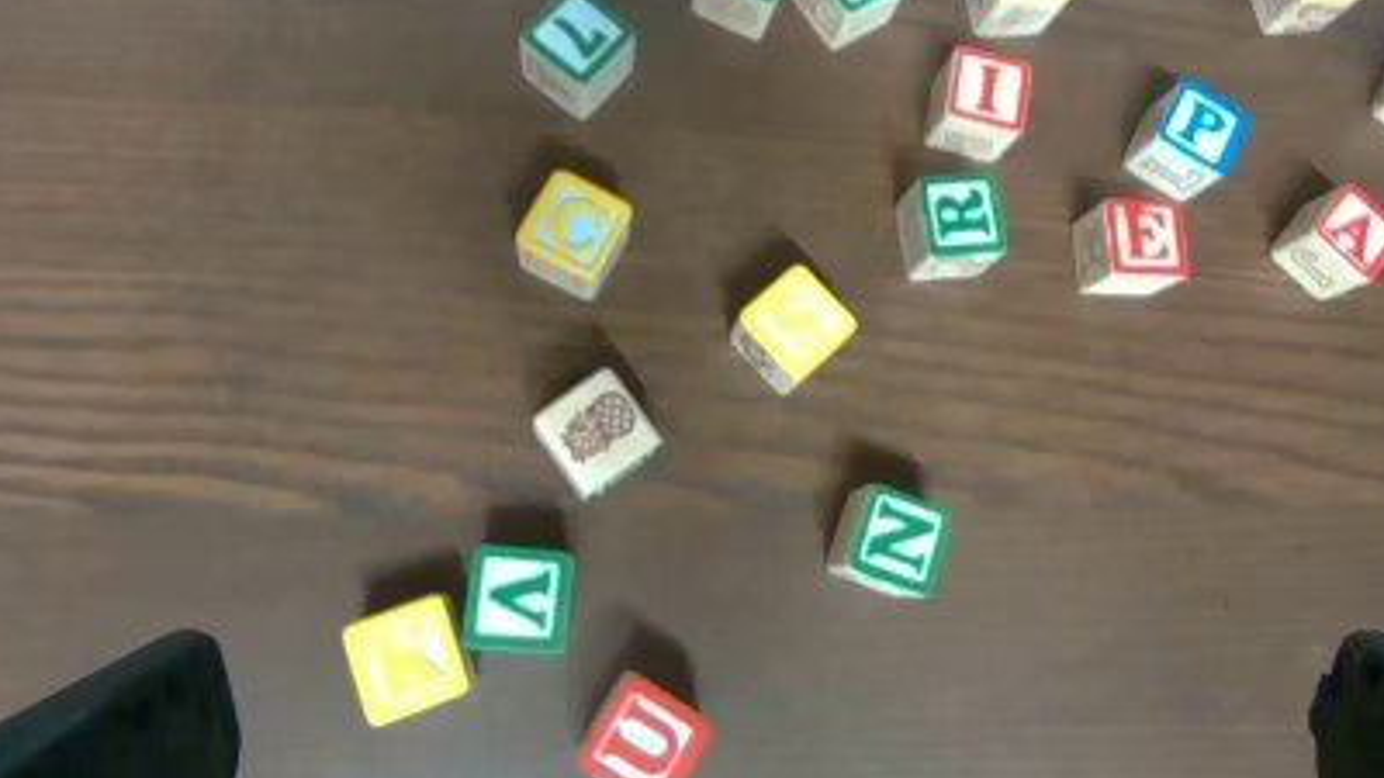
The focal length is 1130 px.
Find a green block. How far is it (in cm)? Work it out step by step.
Location: (524, 575)
Opposite edges: (512, 653), (524, 546)
Size in pixels = sqrt((524 - 512)^2 + (653 - 546)^2) = 108 px
Real size: about 3.2 cm
Distance = focal length * real size / size in pixels = 1130 * 3.2 / 108 = 33.5 cm
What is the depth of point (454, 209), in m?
0.402
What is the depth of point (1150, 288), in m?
0.422
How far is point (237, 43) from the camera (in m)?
0.405
